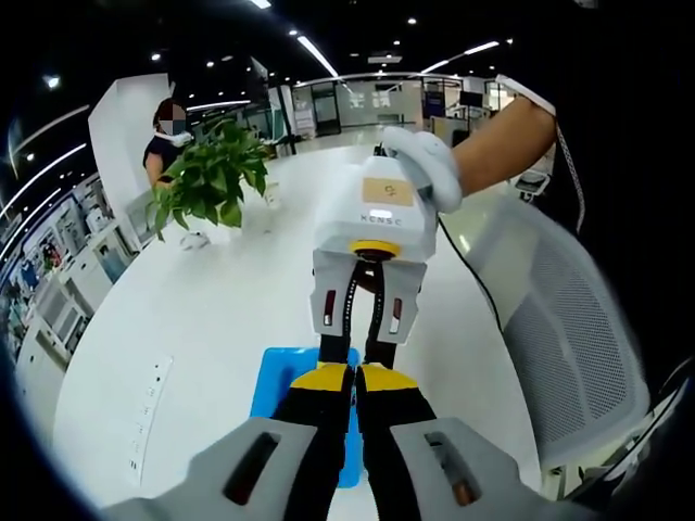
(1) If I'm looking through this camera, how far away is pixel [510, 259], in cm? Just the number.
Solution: 34.6
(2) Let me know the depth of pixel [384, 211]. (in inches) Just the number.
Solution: 4.2
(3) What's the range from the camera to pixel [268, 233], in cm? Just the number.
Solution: 61.6
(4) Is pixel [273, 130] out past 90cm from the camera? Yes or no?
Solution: yes
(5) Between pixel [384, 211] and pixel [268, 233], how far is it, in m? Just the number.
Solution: 0.571
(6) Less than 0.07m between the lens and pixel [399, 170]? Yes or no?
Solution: no
